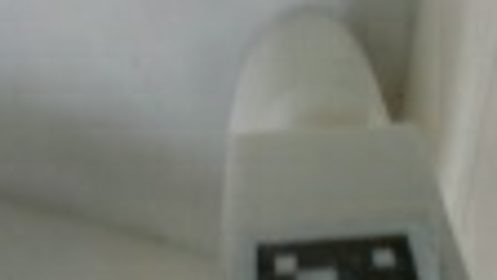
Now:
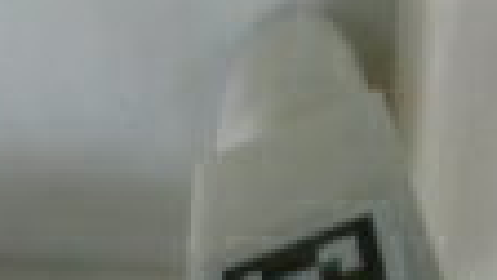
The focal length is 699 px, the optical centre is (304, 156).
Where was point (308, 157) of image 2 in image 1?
[353, 153]
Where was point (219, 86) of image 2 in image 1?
[234, 69]
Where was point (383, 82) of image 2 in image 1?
[395, 106]
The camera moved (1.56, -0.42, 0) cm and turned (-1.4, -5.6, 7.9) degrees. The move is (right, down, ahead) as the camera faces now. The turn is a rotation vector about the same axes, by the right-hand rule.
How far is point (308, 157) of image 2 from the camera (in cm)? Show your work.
Same point in image 1: (353, 153)
Lens distortion: small
With the camera's turn undone = (353, 153) rotated by (1.4, 5.6, -7.9) degrees = (420, 124)
Parallax in x = 420 - 308 = 112 px
Pixels from centre = 420 - 304 = 116 px
Depth = (focal length · move right - pixels from centre · move ahead) / parallax = (699 · 1.56 - 116 · 0) / 112 = (1090.44 - 0) / 112 = 1090.44 / 112 = 9.7 cm
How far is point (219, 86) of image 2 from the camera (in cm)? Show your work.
Same point in image 1: (234, 69)
Lens distortion: small, but non-square pixels can throw off triangulation
Depth ≈ 14.3 cm
